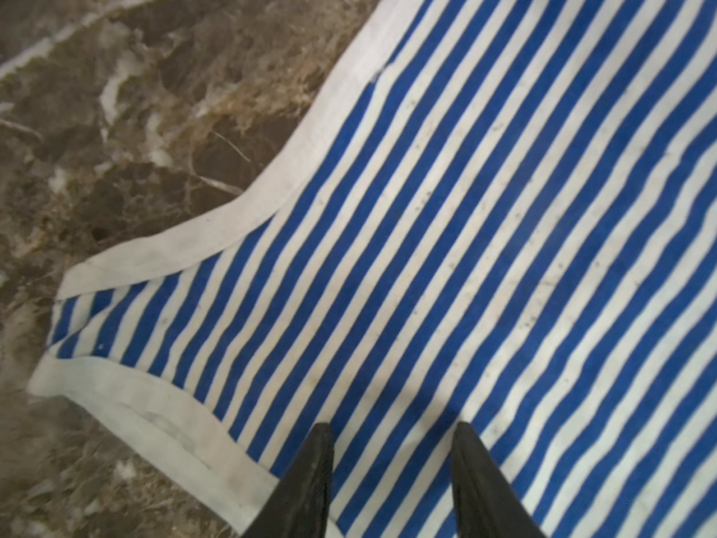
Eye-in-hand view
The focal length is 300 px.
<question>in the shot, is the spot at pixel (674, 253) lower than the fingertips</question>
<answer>no</answer>
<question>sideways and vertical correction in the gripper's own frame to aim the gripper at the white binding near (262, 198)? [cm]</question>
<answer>left: 4.5 cm, up: 6.0 cm</answer>
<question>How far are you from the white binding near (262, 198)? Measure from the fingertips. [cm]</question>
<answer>8.7 cm</answer>
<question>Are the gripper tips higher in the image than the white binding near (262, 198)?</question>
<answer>no</answer>
